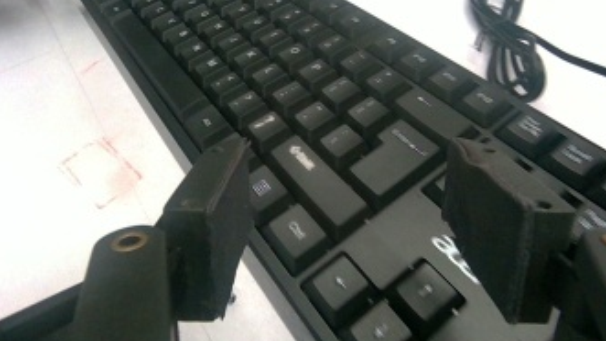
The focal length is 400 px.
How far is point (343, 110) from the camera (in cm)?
18.0
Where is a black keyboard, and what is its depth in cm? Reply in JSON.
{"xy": [260, 59], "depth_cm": 20.6}
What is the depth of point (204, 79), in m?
0.203
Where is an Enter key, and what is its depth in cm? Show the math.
Location: (403, 160)
Opposite edges: (379, 146), (411, 184)
Apparent size = sqrt((411 - 379)^2 + (184 - 146)^2) = 50 px
Actual size: about 2.0 cm
Distance from the camera = focal length * actual size / apparent size = 400 * 2.0 / 50 = 16.0 cm
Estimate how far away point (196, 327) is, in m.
0.142
